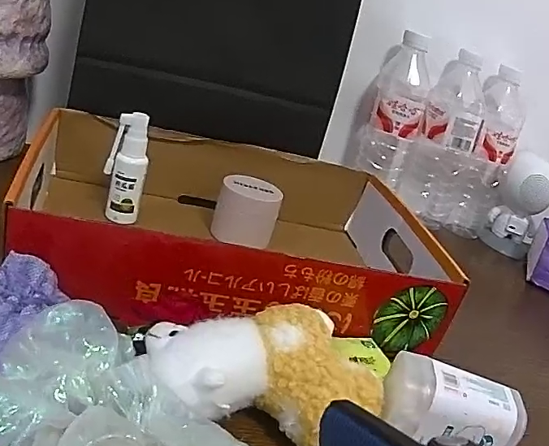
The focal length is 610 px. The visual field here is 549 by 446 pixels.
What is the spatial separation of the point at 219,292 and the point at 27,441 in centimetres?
19.0

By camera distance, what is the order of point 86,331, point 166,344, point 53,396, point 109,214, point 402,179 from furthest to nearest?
point 402,179
point 109,214
point 166,344
point 86,331
point 53,396

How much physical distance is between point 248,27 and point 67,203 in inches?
9.21

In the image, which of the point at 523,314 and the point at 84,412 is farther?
the point at 523,314

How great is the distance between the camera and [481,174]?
74.4 centimetres

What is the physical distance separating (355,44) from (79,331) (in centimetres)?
53.0

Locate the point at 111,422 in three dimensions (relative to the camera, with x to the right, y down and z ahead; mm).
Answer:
(-70, 89, 253)

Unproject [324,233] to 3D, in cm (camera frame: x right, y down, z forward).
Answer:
(5.2, 1.0, 62.9)

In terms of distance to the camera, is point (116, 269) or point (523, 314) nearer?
point (116, 269)

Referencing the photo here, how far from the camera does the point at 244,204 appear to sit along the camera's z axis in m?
0.519

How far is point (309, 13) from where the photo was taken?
0.551 m

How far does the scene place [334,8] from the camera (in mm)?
552

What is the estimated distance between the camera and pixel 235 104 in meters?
0.573

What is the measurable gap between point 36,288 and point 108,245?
5.2 centimetres

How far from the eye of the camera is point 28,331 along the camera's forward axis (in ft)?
0.900

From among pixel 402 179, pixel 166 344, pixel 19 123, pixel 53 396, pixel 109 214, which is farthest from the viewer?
pixel 402 179

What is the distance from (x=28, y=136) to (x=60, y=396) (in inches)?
18.75

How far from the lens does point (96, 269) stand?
1.202 feet

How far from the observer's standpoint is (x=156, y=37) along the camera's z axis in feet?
1.752

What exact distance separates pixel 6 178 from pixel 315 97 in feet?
1.019

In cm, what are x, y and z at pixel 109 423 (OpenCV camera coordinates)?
(-7.1, 9.0, 25.3)

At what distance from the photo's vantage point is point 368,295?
1.363 feet
